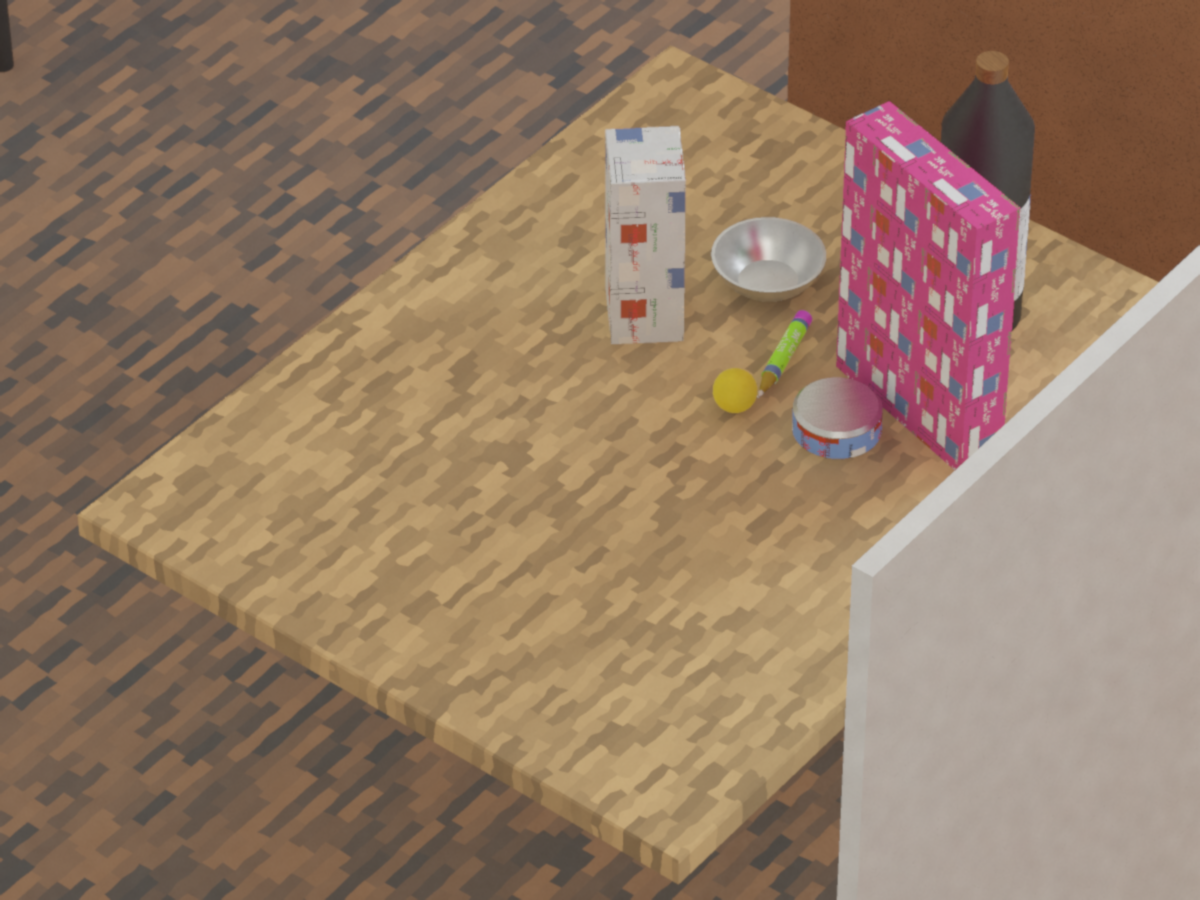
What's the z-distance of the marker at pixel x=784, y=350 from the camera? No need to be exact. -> 4.8 metres
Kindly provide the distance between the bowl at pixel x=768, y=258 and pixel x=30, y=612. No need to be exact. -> 1.0 metres
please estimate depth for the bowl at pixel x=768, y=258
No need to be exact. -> 4.9 metres
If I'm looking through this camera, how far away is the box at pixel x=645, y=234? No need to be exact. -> 4.7 metres
